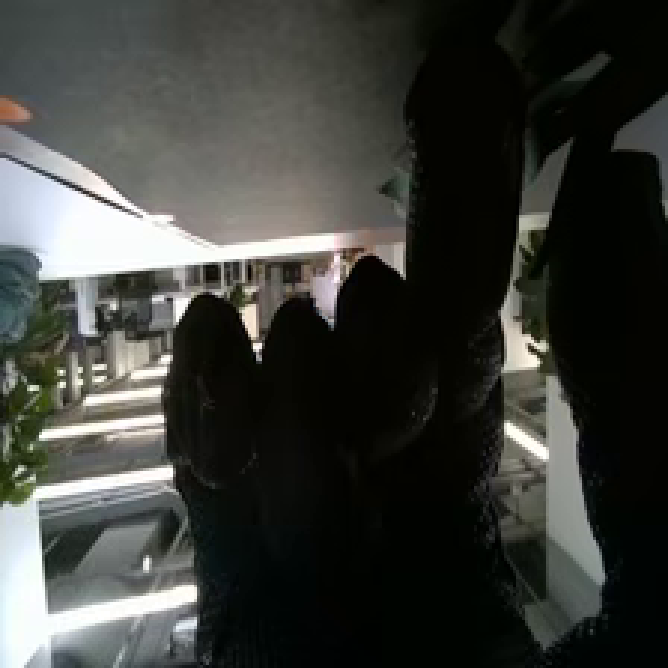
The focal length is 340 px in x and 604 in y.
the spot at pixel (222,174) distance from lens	132 mm
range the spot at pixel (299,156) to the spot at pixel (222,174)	31 mm
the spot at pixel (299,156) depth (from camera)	126 mm
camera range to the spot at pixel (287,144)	117 mm
